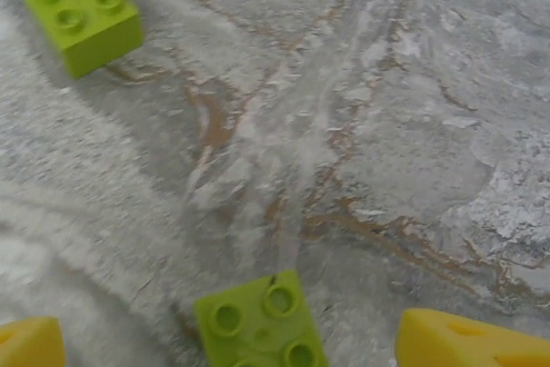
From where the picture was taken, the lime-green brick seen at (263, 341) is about 4.7 inches away.
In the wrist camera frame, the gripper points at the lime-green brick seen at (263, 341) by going down.
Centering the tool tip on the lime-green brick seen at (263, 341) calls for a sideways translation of 0.4 inches right.
